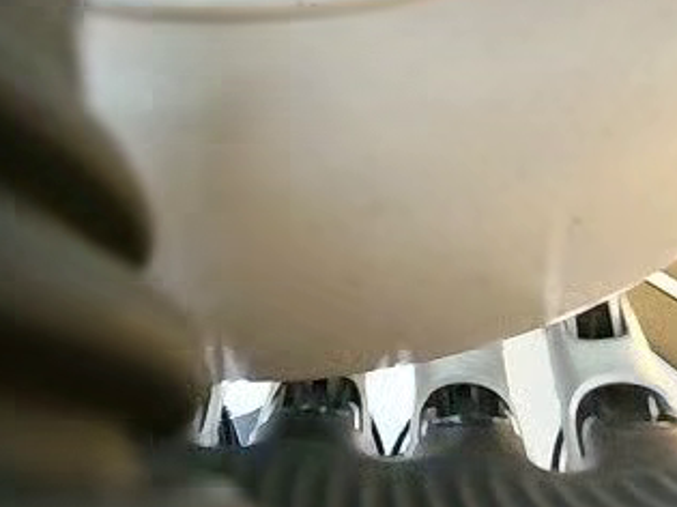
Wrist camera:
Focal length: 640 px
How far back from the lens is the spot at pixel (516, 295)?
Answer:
0.089 m
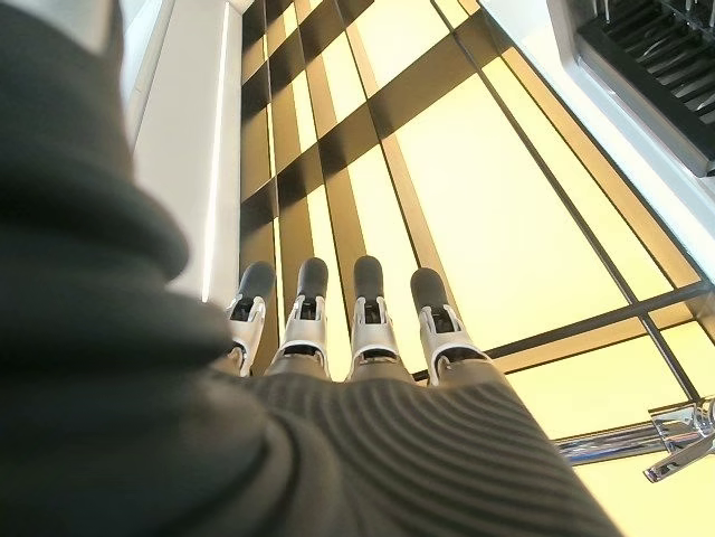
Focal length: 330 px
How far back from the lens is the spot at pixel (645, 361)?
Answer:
0.357 m
